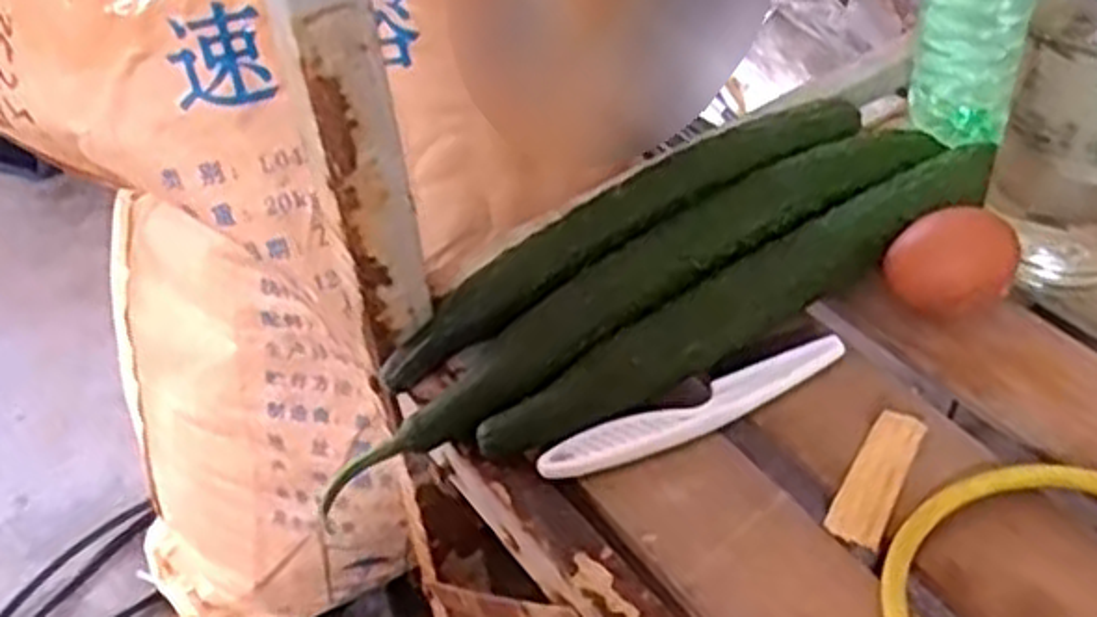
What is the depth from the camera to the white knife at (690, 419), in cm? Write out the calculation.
Edges: (539, 474), (845, 352)
True size parallel to the image plane ≈ 13.3 cm
Apparent size = √((845 - 539)² + (474 - 352)²) = 329 px
Focal length ≈ 1130 px
Depth = focal length · true size / apparent size = 1130 · 13.3 / 329 = 45.7 cm
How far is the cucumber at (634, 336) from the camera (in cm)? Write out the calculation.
Edges: (322, 503), (949, 149)
True size parallel to the image plane ≈ 31.2 cm
Apparent size = √((949 - 322)² + (503 - 149)²) = 720 px
Depth = focal length · true size / apparent size = 1130 · 31.2 / 720 = 49.0 cm
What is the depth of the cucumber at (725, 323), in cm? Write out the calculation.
Edges: (483, 451), (994, 155)
True size parallel to the image plane ≈ 25.2 cm
Apparent size = √((994 - 483)² + (451 - 155)²) = 591 px
Depth = focal length · true size / apparent size = 1130 · 25.2 / 591 = 48.2 cm
